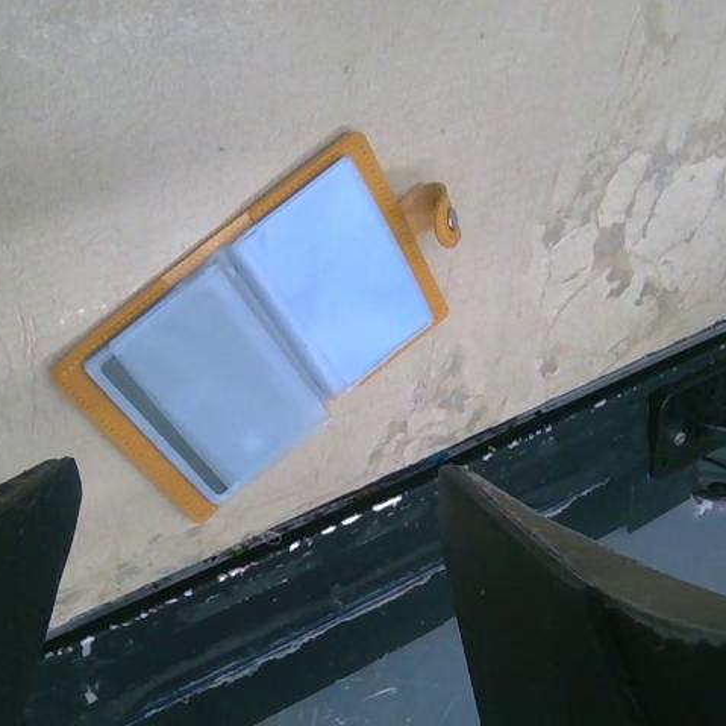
How far is the tan-orange card holder at x=420, y=214 laterally from where the fingertips are, in meters? A rough figure will do. Right: 0.07 m.
If we only count the gripper's forward direction, how far is the tan-orange card holder at x=420, y=214 from the fingertips, in meters? A rough figure will do. 0.17 m.
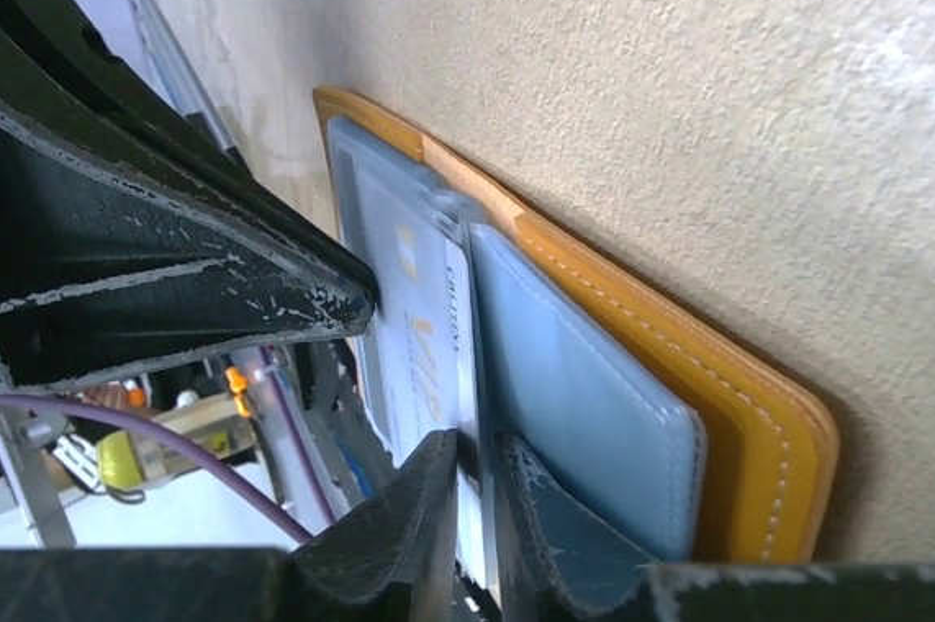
How far is the leather cover at x=772, y=429 laterally from where the fingertips are, in meters? A rough figure will do. Right: 0.03 m.
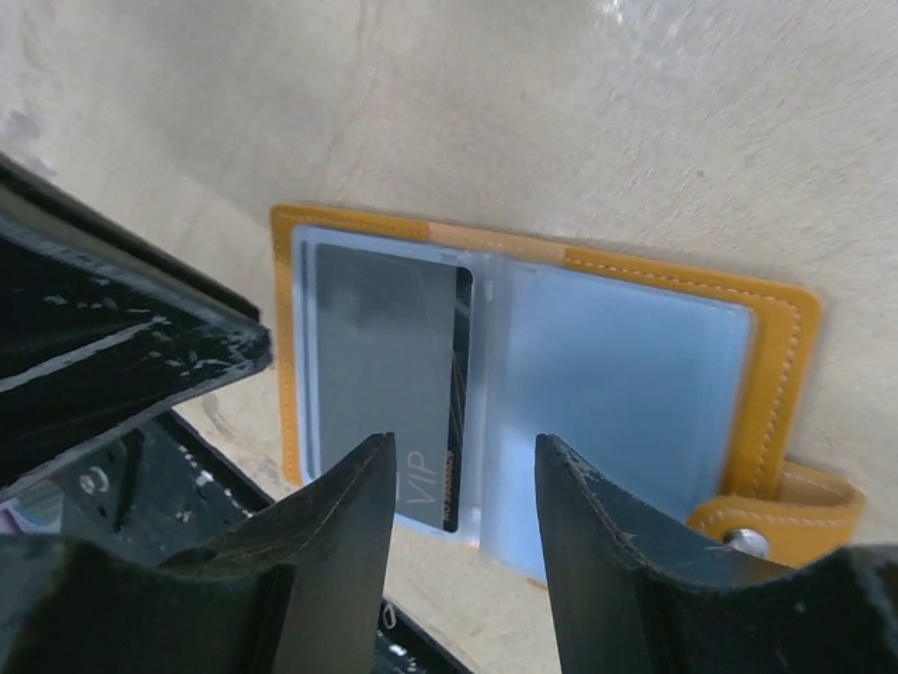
How far is the leather cover at x=775, y=504 laterally from where the fingertips are, in meters? A rough figure will do. Right: 0.07 m.
